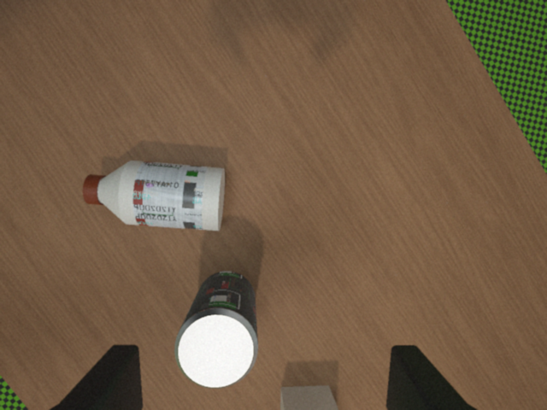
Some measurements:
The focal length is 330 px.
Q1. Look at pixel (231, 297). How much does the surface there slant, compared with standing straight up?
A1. 0°

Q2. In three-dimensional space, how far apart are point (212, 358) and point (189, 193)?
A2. 0.14 m

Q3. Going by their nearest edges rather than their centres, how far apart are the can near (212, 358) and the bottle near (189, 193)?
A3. 0.05 m

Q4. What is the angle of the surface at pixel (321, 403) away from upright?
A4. 0°

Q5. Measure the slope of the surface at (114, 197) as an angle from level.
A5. 37°

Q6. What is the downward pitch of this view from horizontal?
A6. 85°

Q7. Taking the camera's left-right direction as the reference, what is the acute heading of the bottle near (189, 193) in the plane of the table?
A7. 5°

